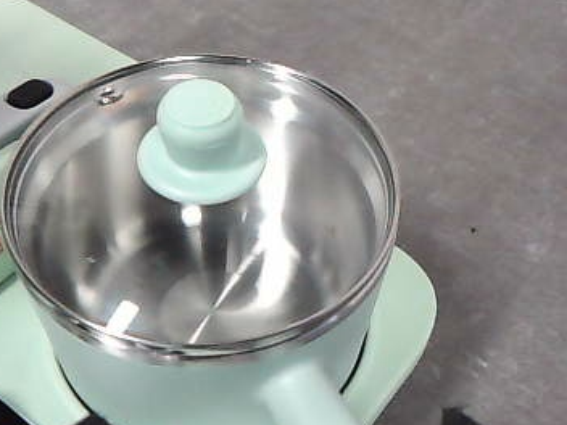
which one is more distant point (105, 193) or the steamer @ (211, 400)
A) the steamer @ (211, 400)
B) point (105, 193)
B
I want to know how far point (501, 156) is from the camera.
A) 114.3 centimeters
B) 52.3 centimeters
B
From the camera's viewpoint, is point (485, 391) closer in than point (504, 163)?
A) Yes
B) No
A
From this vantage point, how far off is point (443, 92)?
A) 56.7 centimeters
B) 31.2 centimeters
A
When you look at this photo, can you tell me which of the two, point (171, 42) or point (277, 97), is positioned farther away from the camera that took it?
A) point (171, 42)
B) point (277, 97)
A
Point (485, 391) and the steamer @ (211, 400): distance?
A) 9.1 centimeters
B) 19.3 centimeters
B
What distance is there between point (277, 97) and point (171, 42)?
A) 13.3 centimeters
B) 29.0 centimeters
B
